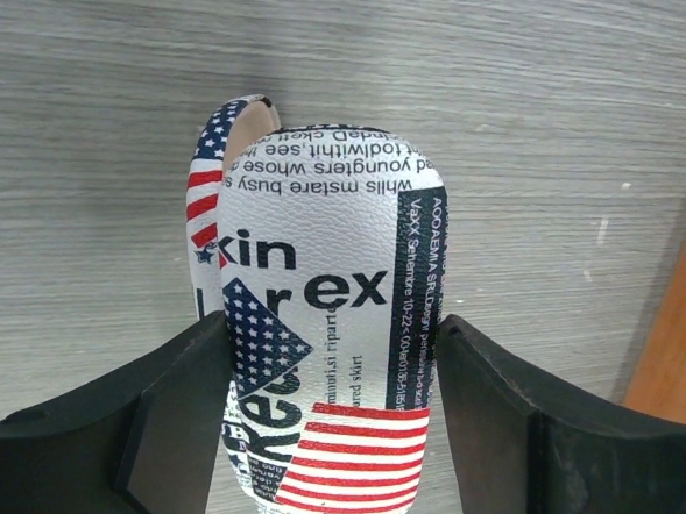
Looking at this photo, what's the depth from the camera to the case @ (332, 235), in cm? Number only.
12.2

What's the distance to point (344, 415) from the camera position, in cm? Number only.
14.2

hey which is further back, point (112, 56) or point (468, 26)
point (468, 26)

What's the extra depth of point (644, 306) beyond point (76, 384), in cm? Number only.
8.9

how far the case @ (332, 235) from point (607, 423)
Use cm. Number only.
7.2

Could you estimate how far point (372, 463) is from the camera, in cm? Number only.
14.7

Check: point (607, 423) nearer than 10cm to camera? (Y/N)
Y.

